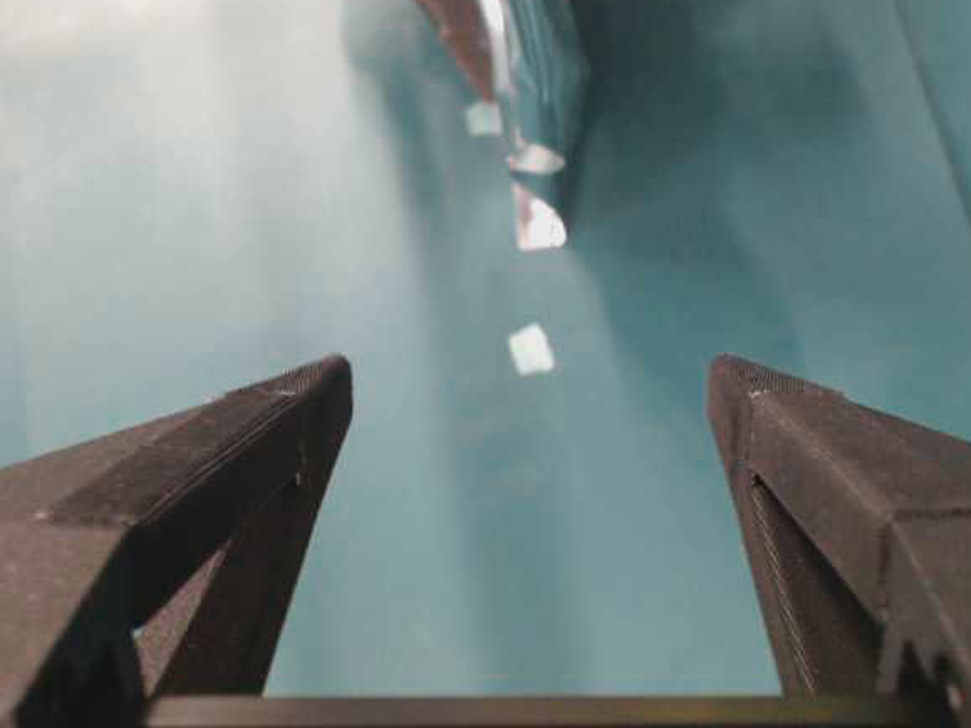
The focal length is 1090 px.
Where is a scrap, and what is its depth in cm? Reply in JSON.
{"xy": [532, 351], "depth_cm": 37.0}
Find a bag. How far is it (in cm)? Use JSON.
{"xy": [534, 41], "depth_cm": 23.1}
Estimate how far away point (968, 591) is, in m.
0.078
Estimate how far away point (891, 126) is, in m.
0.372
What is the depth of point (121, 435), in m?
0.116
